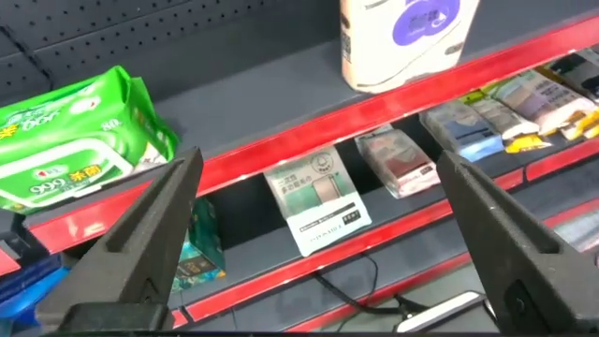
How far from the camera would you say the red-edged grey metal shelf at <280, 140> is?
[A] 12 centimetres
[B] 21 centimetres
[C] 6 centimetres
[D] 37 centimetres
Answer: D
What's the front-to-back distance from the green plastic wipes pack at <76, 140> to the white purple-printed toilet-roll pack at <407, 37>, relative to the camera? A rough figure will do.
Answer: 5 centimetres
I'd like to know how much farther the spot at <345, 185> is than the spot at <368, 107> from where the camera is.
[A] 29 centimetres
[B] 11 centimetres
[C] 18 centimetres
[D] 7 centimetres
Answer: A
How far away does the spot at <57, 98> sit from the point where this was shot?
[A] 19 centimetres
[B] 30 centimetres
[C] 46 centimetres
Answer: B
Does the spot at <401, 97> appear deeper in the image than the spot at <548, 108>?
[A] Yes
[B] No
Answer: B
